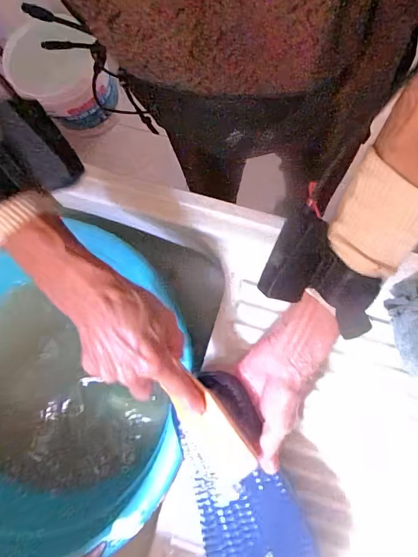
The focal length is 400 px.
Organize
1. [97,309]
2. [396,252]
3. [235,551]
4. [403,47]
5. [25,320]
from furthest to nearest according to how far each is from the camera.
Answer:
[25,320]
[235,551]
[97,309]
[396,252]
[403,47]

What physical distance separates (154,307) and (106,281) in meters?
0.043

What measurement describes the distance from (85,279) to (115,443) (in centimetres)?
34.1

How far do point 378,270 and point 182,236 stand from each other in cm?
25.3

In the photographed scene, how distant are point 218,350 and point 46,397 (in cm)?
28.9

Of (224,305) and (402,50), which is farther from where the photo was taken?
(224,305)

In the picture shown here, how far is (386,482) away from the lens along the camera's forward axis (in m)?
0.445

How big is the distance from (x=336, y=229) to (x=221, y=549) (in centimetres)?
31.8

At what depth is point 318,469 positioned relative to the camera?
1.409 ft

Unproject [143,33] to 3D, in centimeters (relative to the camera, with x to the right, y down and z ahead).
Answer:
(-4.0, -16.0, 24.5)

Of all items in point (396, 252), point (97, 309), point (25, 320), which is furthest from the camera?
point (25, 320)

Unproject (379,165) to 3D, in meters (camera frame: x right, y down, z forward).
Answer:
(0.123, -0.083, 0.260)

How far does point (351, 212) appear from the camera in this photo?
284mm

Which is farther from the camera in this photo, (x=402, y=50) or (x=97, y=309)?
(x=97, y=309)

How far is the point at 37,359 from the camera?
0.618 meters

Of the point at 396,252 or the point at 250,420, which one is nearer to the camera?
the point at 396,252

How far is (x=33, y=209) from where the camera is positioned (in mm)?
303

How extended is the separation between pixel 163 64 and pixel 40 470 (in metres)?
0.522

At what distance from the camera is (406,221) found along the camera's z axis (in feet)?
0.842

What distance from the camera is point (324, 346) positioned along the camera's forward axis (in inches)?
13.30

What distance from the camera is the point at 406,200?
0.822ft

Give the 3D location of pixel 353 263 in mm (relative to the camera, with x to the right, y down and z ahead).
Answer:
(114, -15, 293)

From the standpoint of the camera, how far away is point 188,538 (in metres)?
0.453
